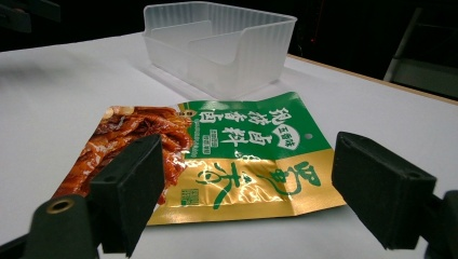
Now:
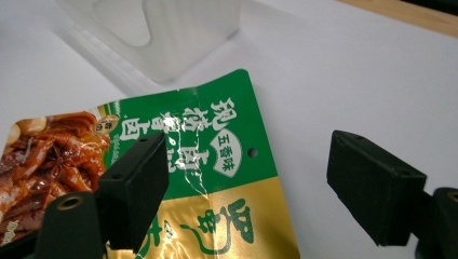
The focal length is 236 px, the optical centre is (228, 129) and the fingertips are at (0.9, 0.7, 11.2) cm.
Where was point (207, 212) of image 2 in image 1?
[276, 170]
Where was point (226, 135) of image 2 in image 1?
[284, 127]
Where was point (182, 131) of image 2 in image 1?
[249, 122]
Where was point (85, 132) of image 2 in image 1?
[170, 115]
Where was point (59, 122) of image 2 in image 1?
[145, 111]
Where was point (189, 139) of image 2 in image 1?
[255, 128]
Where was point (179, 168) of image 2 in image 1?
[251, 142]
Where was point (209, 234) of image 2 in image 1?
[280, 183]
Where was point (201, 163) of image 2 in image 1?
[266, 142]
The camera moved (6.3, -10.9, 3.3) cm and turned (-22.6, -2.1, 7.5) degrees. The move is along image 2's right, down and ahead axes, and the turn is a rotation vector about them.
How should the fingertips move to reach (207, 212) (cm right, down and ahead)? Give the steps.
Same point in image 1: (276, 170)
Lens distortion: small
With the camera's turn undone = (276, 170) rotated by (22.6, 2.1, -7.5) degrees = (285, 68)
Shift in y = 68 − 212 = -144 px
Pixels from centre = 68 − 129 = -61 px
Depth = (focal length × move down − pixels from centre × move ahead) ÷ shift = (236 × (-10.9) − (-61) × 3.3) ÷ (-144) = (-2572.4 − (-201.3)) ÷ (-144) = -2371.1 ÷ (-144) = 16.5 cm
Right of the camera = (x − centre x) × depth ÷ focal length = (207 − 228) × 16.5 ÷ 236 = -1.5 cm
Down from the camera = (y − centre y) × depth ÷ focal length = (212 − 129) × 16.5 ÷ 236 = 5.8 cm
Offset = (right, down, depth) − fingertips = (-1.5, 5.8, 16.5) − (0.9, 0.7, 11.2) = (-2.4, 5.1, 5.3) cm
Between the fingers? no
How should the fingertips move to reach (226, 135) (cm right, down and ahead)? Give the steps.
Same point in image 1: (284, 127)
Lens distortion: small
With the camera's turn undone = (284, 127) rotated by (22.6, 2.1, -7.5) degrees = (292, 19)
Shift in y = 19 − 135 = -116 px
Pixels from centre = 19 − 129 = -110 px
Depth = (focal length × move down − pixels from centre × move ahead) ÷ shift = (236 × (-10.9) − (-110) × 3.3) ÷ (-116) = (-2572.4 − (-363)) ÷ (-116) = -2209.4 ÷ (-116) = 19.0 cm
Right of the camera = (x − centre x) × depth ÷ focal length = (226 − 228) × 19.0 ÷ 236 = -0.2 cm
Down from the camera = (y − centre y) × depth ÷ focal length = (135 − 129) × 19.0 ÷ 236 = 0.5 cm
Offset = (right, down, depth) − fingertips = (-0.2, 0.5, 19.0) − (0.9, 0.7, 11.2) = (-1.1, -0.2, 7.8) cm
Between the fingers? no
